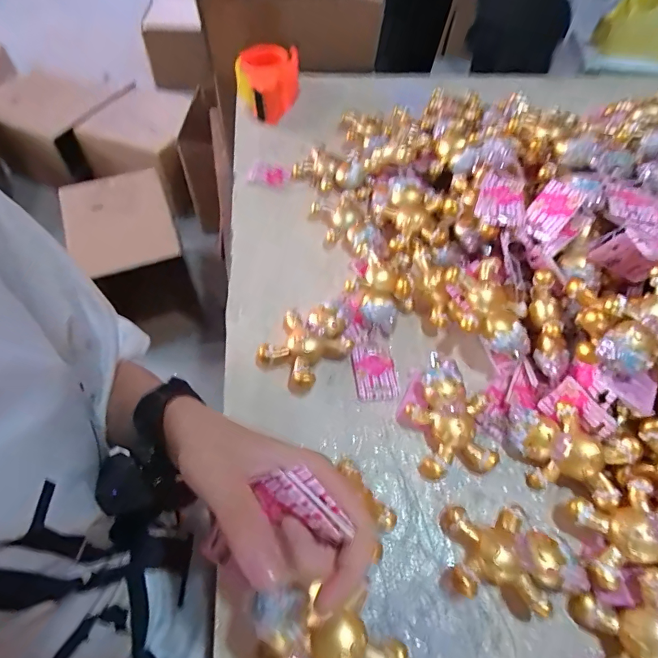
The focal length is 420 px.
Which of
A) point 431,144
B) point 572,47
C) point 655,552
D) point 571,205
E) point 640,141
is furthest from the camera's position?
point 572,47

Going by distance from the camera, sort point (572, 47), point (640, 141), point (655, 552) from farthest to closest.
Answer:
point (572, 47)
point (640, 141)
point (655, 552)

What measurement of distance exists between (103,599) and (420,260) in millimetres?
431

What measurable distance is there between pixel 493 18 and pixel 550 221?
3.636 feet

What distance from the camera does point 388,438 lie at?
0.433 meters

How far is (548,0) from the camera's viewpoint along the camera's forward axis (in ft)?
3.571

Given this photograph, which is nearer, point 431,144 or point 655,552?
point 655,552

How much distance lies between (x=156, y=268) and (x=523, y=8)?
3.944 feet

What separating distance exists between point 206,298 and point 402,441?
108.1cm

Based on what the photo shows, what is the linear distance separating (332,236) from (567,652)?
18.72 inches

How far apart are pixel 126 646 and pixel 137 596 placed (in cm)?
3.7

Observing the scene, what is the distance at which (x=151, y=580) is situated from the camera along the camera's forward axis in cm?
37.2

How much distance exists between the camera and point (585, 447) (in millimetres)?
397

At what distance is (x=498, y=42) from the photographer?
1231mm

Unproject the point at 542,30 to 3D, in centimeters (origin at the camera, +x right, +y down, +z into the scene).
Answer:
(57.4, -80.1, 113.7)

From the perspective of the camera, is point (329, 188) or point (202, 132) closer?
point (329, 188)

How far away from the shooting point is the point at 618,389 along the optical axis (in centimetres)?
37.6

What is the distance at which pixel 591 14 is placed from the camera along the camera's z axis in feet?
3.222

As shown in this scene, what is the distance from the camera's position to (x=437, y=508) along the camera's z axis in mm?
397

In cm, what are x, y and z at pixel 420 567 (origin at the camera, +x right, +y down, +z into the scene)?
(8.0, 20.8, 37.0)

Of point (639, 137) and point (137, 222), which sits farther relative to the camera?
point (137, 222)

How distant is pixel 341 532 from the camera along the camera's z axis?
0.673 feet

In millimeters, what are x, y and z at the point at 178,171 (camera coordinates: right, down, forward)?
(-504, -530, 1424)
